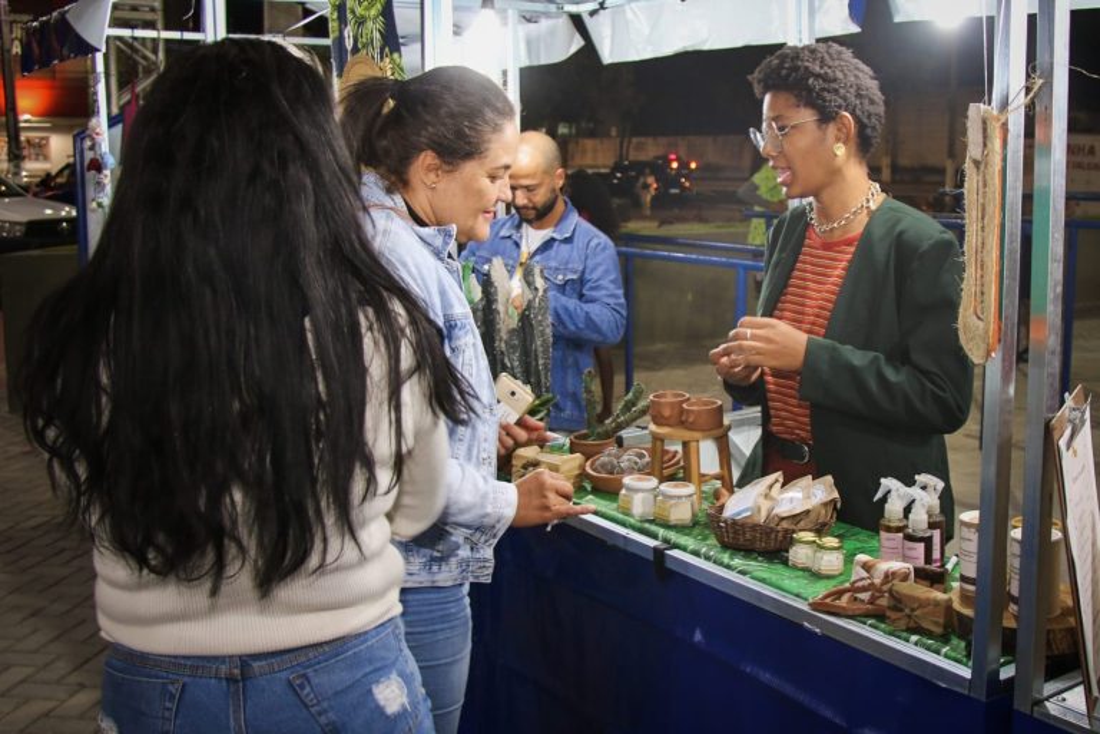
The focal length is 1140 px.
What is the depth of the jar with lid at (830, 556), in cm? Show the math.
Opposite edges: (827, 536), (827, 576)
Real size ≈ 7.9 cm
Size in the image = 576 - 536 = 40 px
Distance = focal length * real size / size in the image = 1140 * 7.9 / 40 = 225.2 cm
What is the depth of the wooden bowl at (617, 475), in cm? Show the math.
Opposite edges: (588, 482), (681, 451)
Real size ≈ 25.1 cm
Size in the image = sqrt((681 - 588)^2 + (482 - 451)^2) = 98 px
Distance = focal length * real size / size in the image = 1140 * 25.1 / 98 = 292.0 cm
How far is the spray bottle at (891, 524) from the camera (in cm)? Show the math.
Opposite edges: (896, 479), (883, 560)
Real size ≈ 16.0 cm
Size in the image = sqrt((896 - 883)^2 + (560 - 479)^2) = 82 px
Distance = focal length * real size / size in the image = 1140 * 16.0 / 82 = 222.4 cm
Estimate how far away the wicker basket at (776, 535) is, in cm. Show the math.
Opposite edges: (707, 510), (831, 528)
Real size ≈ 26.1 cm
Size in the image = sqrt((831 - 707)^2 + (528 - 510)^2) = 125 px
Distance = focal length * real size / size in the image = 1140 * 26.1 / 125 = 238.0 cm
